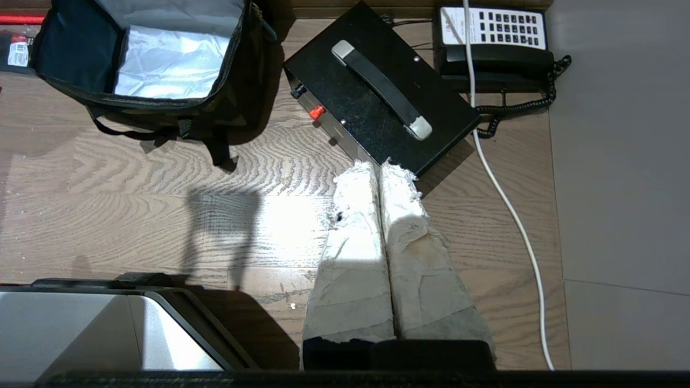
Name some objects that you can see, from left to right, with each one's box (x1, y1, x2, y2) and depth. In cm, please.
1. black insulated bag: [29, 0, 275, 167], 69.4 cm
2. black metal box: [284, 2, 480, 176], 52.3 cm
3. black telephone: [433, 6, 555, 93], 61.6 cm

